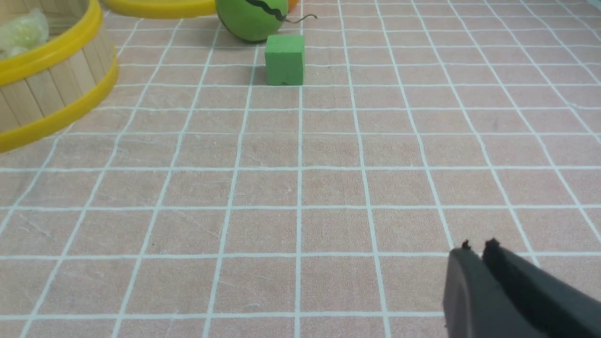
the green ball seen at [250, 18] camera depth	0.43 metres
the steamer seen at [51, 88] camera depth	0.33 metres
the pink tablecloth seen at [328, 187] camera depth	0.31 metres
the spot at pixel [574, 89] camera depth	0.40 metres
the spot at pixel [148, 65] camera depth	0.43 metres
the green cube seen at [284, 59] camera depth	0.39 metres
